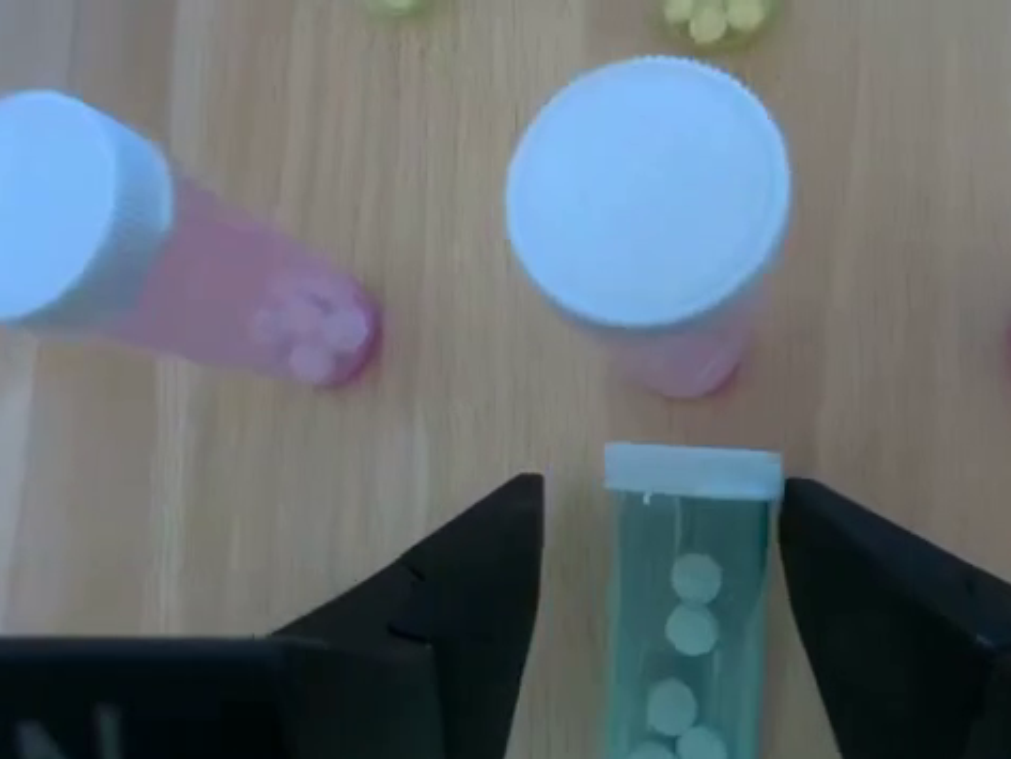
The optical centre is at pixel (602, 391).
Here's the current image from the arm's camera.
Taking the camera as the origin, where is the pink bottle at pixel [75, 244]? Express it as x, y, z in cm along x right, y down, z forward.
[-5.6, -1.6, 7.3]
